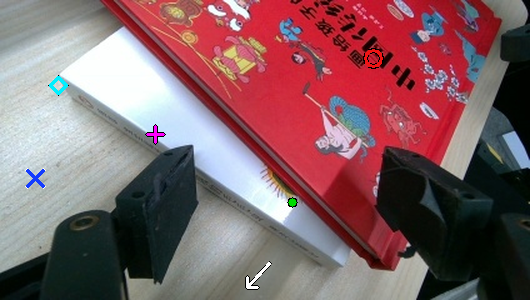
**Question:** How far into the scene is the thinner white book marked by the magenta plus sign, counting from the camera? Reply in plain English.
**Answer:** Around 10.1 cm.

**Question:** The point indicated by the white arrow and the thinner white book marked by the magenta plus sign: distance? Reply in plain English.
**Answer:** Best guess: 6.9 cm.

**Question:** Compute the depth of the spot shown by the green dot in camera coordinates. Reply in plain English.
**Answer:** I'd estimate 11.1 cm.

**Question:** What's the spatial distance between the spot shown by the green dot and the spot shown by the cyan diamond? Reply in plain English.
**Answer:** 10.6 cm or so.

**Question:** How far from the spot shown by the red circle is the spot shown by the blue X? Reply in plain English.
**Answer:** Just about 15.7 cm.

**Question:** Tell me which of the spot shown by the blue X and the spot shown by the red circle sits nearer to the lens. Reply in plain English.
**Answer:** Closer: the spot shown by the blue X

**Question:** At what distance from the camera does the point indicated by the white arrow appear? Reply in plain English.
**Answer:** I'd say 10.7 cm.

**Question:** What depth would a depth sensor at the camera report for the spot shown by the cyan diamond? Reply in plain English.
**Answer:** Its depth is about 10.9 cm.

